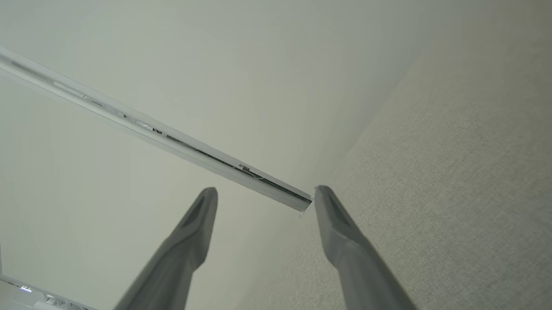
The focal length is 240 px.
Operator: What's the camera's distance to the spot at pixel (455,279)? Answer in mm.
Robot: 176
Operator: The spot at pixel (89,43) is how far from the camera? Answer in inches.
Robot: 21.1
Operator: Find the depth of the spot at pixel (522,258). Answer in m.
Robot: 0.150
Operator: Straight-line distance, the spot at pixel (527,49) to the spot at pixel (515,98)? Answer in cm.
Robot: 5.9
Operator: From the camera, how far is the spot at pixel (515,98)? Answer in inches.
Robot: 8.4
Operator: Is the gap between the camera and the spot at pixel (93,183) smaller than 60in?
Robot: Yes
